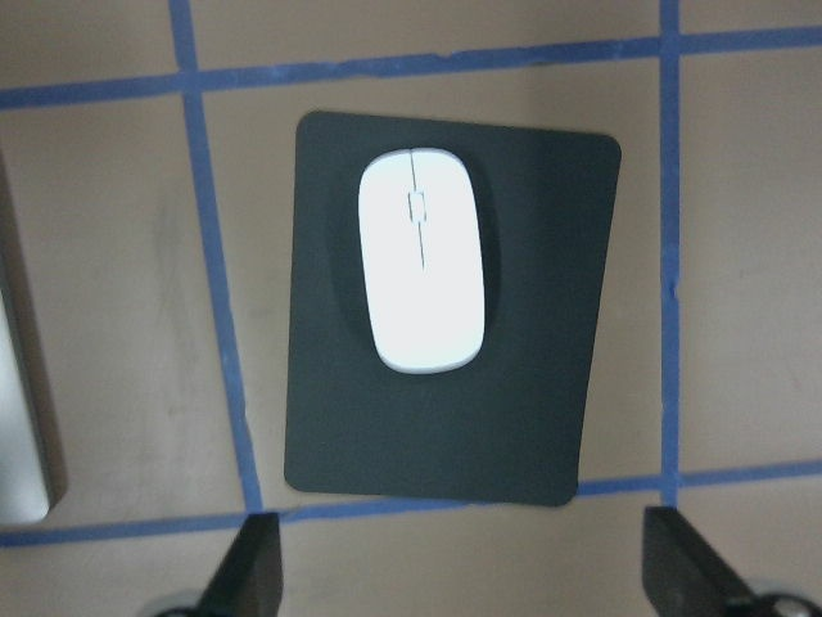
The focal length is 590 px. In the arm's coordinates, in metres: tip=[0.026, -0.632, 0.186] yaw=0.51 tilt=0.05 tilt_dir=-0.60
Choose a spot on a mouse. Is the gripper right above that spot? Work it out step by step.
Mouse: at (420, 247)
Going straight down, the gripper lands at: (429, 370)
Offset right in the image: about -0.005 m
Offset up in the image: about 0.069 m
Image right, in the arm's axes = (cos(yaw), sin(yaw)) = (cos(0.51), sin(0.51)) = (0.873, 0.488)
Image up, in the arm's axes = (-sin(yaw), cos(yaw)) = (-0.488, 0.873)
Move = offset right * image right + offset up * image up = -0.005 * (0.873, 0.488) + 0.069 * (-0.488, 0.873) = (-0.038, 0.058) m
Target = tip + move = (0.026, -0.632) + (-0.038, 0.058) = (-0.012, -0.574) m
Length of the move = sqrt((-0.038)^2 + 0.058^2) = 0.069 m
Lined up (within 0.02 m)? 0.069 >= 0.02, so no
